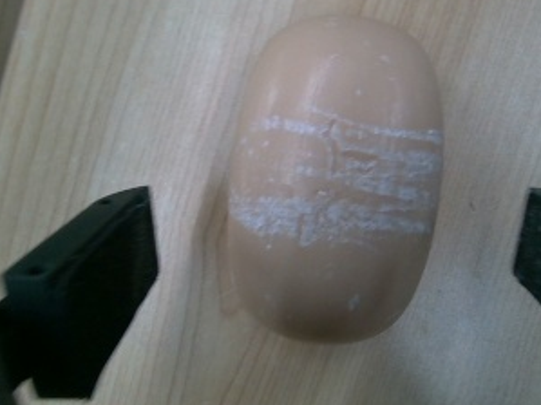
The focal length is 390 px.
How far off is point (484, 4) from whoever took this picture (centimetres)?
About 11.7 cm.
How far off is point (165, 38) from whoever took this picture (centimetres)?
About 12.5 cm.
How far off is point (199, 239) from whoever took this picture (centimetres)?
About 13.0 cm.
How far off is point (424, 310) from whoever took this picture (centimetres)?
About 12.7 cm.
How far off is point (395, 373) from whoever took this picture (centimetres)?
About 13.0 cm.
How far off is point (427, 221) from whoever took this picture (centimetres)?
About 10.1 cm.
